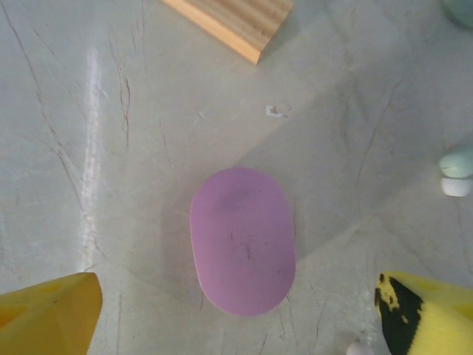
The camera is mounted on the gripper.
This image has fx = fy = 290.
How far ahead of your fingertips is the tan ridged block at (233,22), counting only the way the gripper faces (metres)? 0.077
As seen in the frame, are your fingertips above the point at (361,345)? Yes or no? Yes
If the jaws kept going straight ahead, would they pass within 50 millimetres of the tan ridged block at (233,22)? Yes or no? No
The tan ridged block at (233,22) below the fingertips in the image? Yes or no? No
